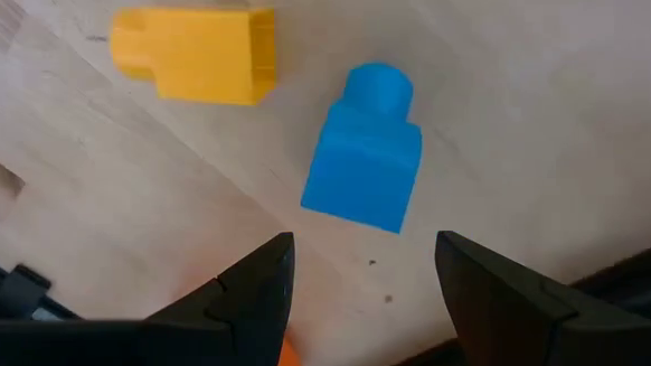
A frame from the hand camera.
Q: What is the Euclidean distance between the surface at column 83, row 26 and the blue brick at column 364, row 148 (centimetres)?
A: The blue brick at column 364, row 148 lies at a distance from the surface at column 83, row 26 of about 14.0 centimetres.
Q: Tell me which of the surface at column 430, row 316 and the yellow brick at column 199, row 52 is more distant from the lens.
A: Measured from the camera, the farther of the surface at column 430, row 316 and the yellow brick at column 199, row 52 is the surface at column 430, row 316.
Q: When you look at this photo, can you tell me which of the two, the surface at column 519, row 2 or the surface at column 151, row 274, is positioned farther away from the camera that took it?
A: Of the pair the surface at column 519, row 2 and the surface at column 151, row 274, the one farther out is the surface at column 151, row 274.
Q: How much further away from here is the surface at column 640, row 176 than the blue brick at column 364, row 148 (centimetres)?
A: The distance from the camera to the surface at column 640, row 176 exceeds that to the blue brick at column 364, row 148 by 4.6 centimetres.
